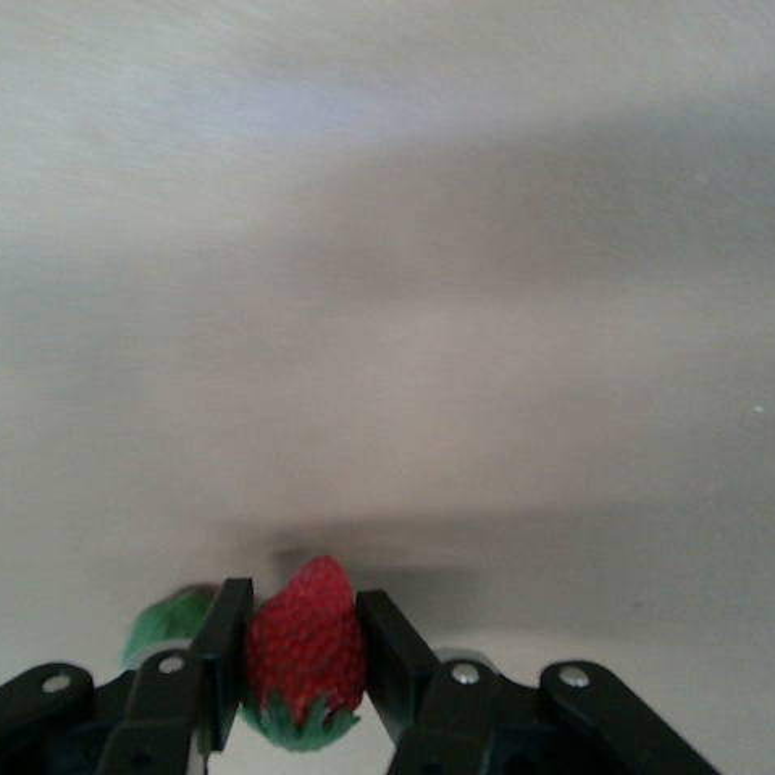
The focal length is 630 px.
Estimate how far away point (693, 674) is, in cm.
16.0
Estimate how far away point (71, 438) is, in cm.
16.3
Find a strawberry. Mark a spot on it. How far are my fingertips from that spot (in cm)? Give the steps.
Where the fingertips would meet: pixel (313, 617), depth ≈ 16.4 cm
Strawberry: pixel (305, 645), depth ≈ 12.9 cm
Ahead = object depth − fingertip depth = 12.9 − 16.4 = -3.5 cm
Right of the fingertips ≈ 0.1 cm
Down from the fingertips ≈ -0.7 cm
Distance = √(ahead² + right² + down²) = √((-3.5)² + 0.1² + (-0.7)²) = 3.6 cm
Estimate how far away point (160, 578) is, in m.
0.18
